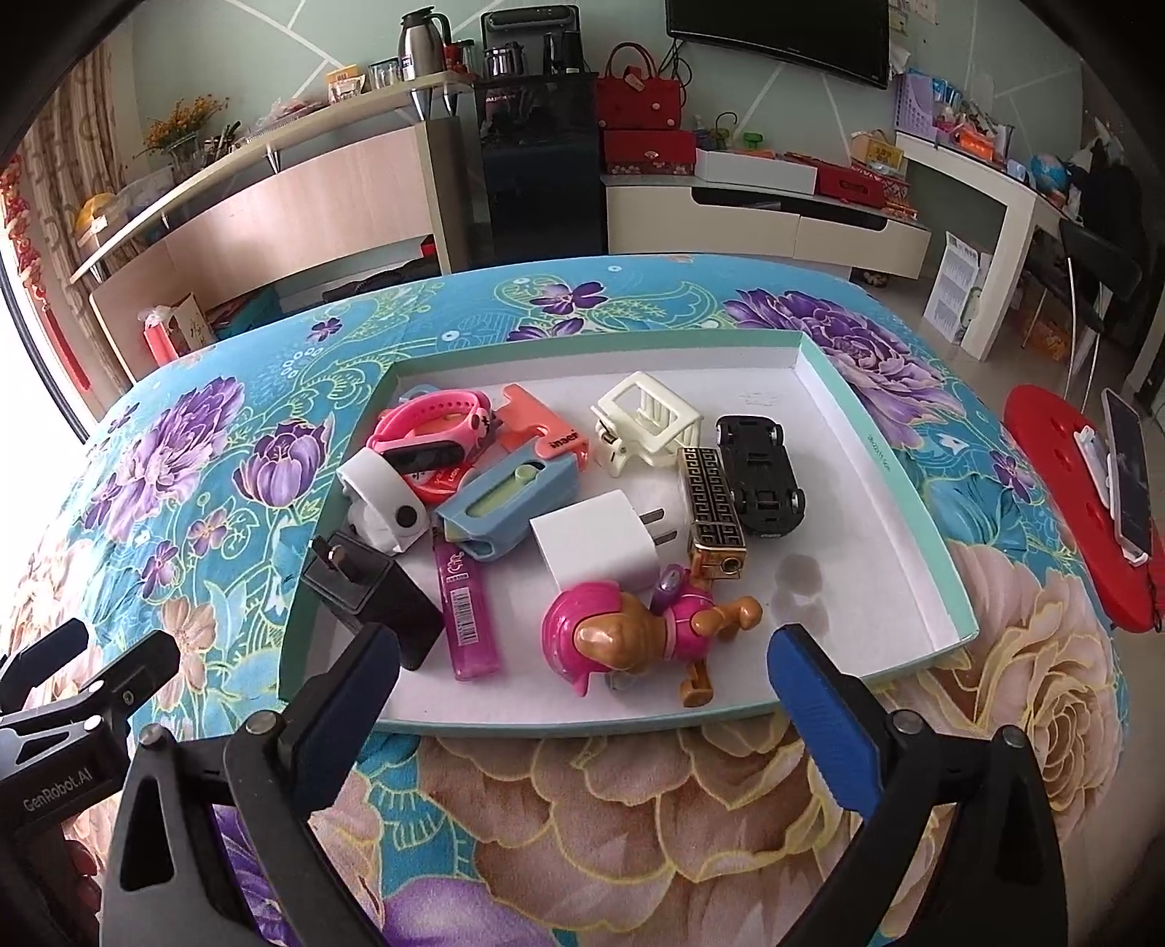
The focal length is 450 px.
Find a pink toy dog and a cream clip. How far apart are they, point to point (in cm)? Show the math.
Pink toy dog: pixel (625, 642), depth ≈ 12.9 cm
Cream clip: pixel (643, 421), depth ≈ 22.4 cm
Difference in the image plane ≈ 8.5 cm
Depth difference = 22.4 - 12.9 = 9.5 cm
Straight-line distance = √(difference in the image plane² + depth difference²) = √(8.5² + 9.5²) = 12.7 cm
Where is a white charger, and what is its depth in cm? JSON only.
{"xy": [606, 546], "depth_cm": 17.4}
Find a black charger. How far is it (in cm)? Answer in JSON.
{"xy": [377, 591], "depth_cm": 14.4}
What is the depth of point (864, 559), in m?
0.188
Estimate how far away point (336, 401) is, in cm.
30.6
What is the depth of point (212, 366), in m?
0.382
